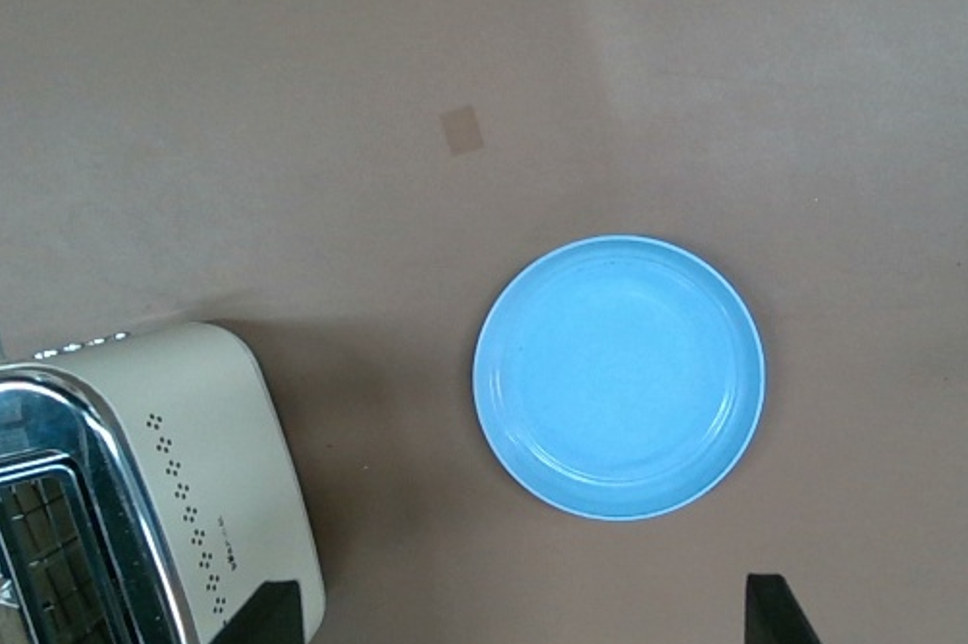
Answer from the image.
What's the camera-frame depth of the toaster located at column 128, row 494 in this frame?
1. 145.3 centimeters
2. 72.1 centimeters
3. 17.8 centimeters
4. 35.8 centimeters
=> 4
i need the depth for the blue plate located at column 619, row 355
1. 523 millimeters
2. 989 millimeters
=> 1
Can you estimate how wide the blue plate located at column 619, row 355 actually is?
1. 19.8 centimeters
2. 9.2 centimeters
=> 1
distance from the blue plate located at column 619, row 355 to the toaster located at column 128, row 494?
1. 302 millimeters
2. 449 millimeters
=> 1
